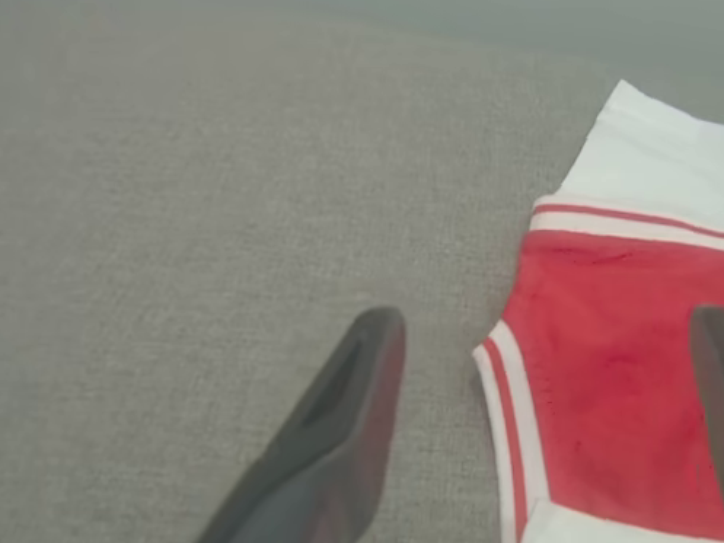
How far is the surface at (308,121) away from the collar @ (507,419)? About 6.9 inches
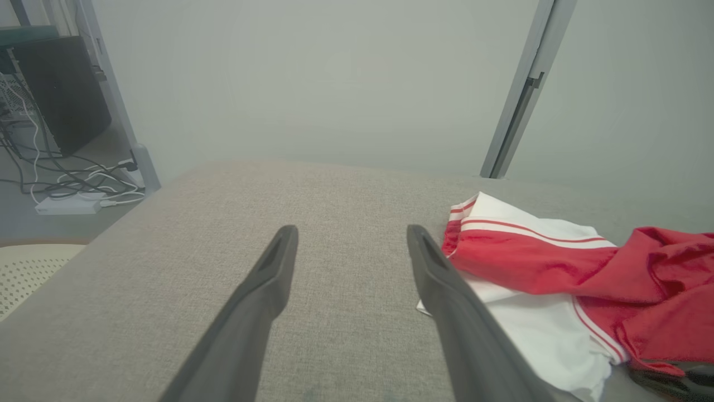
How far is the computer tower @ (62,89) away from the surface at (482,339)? About 69.5 inches
